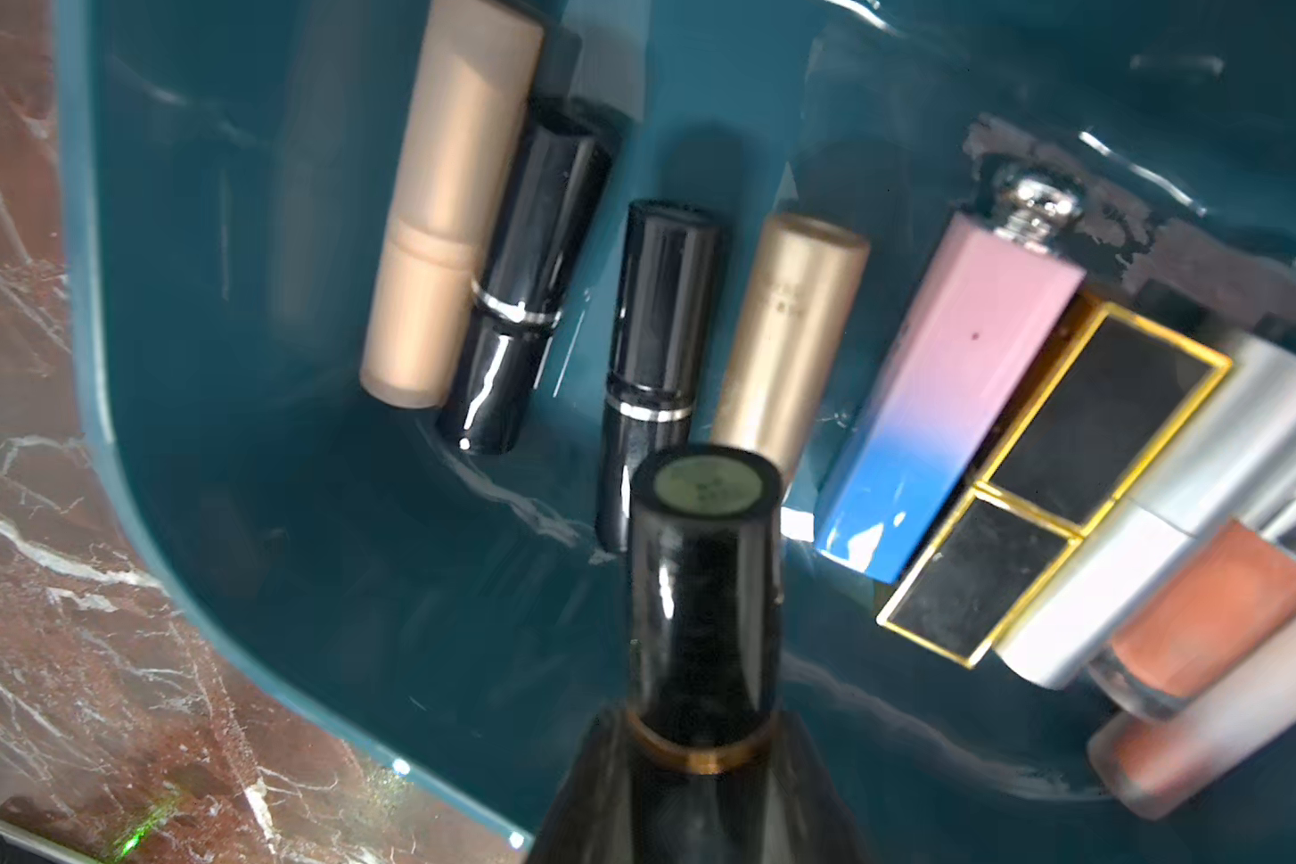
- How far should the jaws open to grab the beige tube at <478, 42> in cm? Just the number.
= 2.1
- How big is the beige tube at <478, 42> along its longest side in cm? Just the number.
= 8.4
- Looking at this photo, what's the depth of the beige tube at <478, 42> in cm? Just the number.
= 10.9
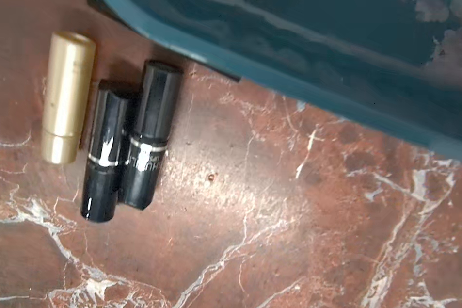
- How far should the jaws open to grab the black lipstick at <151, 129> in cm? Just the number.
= 2.0
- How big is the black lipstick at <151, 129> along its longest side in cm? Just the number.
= 7.4
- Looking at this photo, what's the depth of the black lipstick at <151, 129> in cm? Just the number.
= 16.5
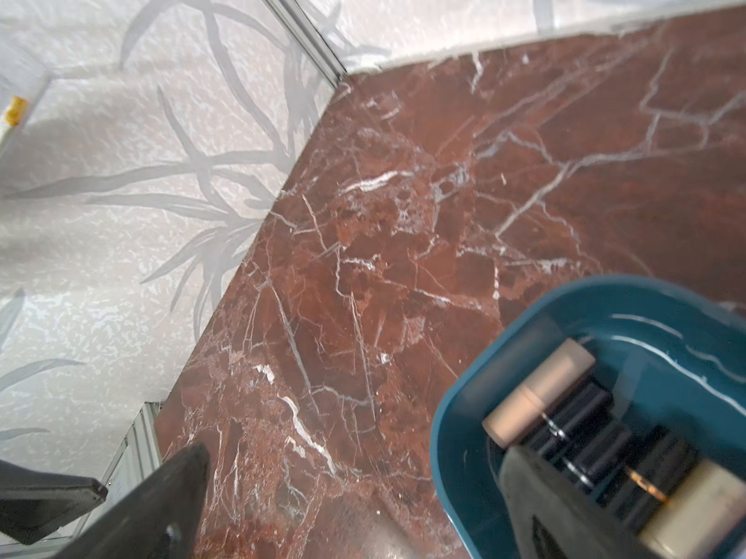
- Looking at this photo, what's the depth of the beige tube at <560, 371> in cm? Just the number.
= 20.9
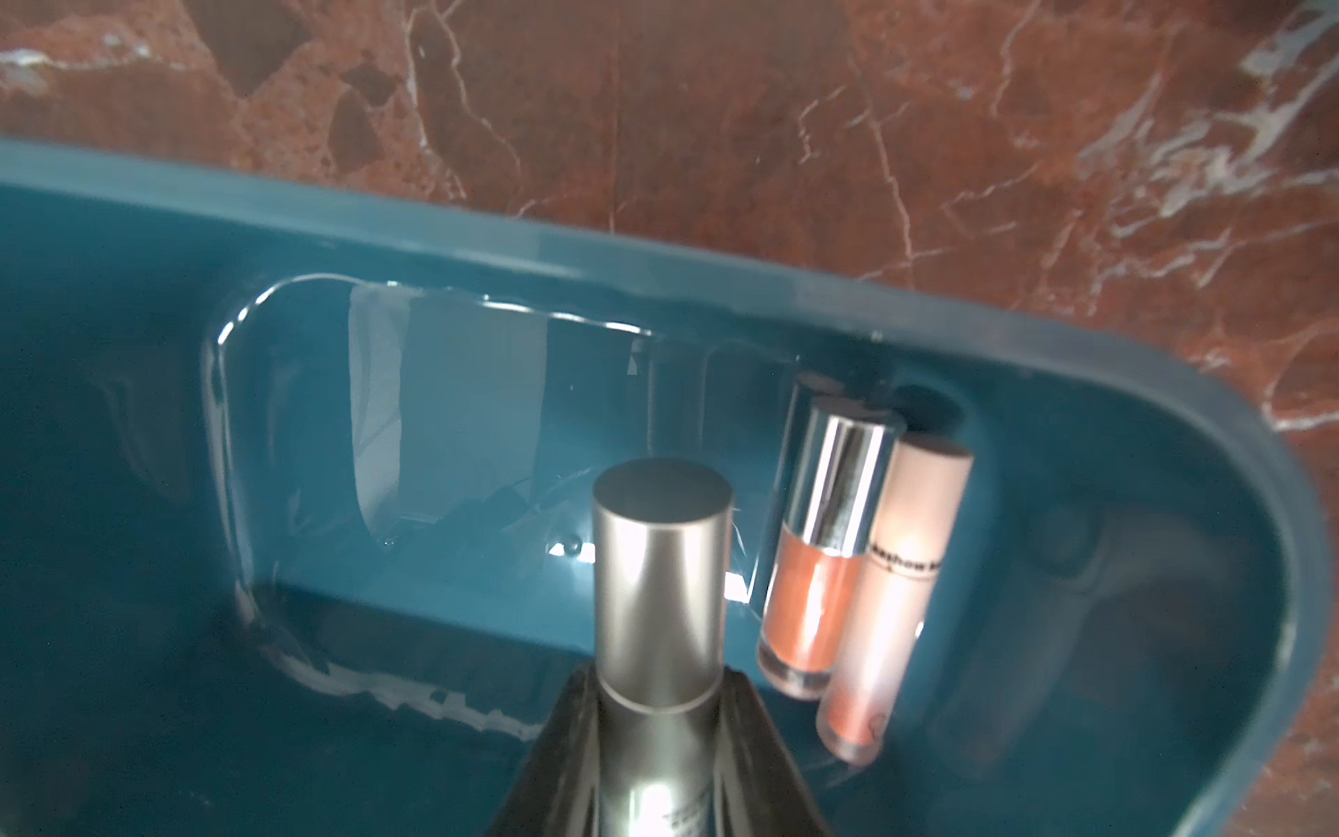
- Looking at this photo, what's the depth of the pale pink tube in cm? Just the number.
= 11.1
